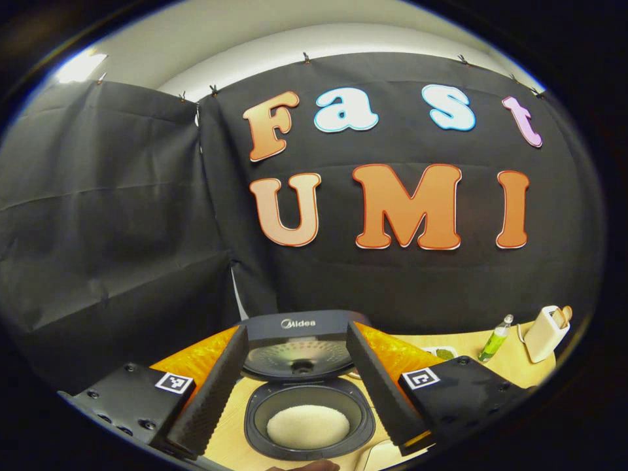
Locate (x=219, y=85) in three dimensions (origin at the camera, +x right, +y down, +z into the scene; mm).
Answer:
(-547, -1066, 869)

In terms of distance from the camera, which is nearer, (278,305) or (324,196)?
(324,196)

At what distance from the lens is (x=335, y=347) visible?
0.835 ft

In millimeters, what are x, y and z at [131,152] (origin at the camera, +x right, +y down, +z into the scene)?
(-696, -374, 513)

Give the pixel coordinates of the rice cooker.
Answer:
(307, 408)

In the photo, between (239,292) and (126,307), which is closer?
(126,307)

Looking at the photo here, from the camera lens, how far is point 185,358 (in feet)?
0.270

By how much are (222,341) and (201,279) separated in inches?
34.18

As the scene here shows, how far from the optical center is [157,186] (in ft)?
2.165

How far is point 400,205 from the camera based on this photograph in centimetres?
66.9

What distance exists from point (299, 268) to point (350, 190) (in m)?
0.435

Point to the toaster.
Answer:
(546, 325)

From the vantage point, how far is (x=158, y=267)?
24.82 inches

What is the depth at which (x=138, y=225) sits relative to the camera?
1.847 ft

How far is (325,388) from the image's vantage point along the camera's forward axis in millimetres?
311

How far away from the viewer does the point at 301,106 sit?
0.744 meters

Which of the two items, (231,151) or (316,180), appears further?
(231,151)

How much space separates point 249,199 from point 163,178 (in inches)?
17.10

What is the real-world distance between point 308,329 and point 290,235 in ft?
2.284
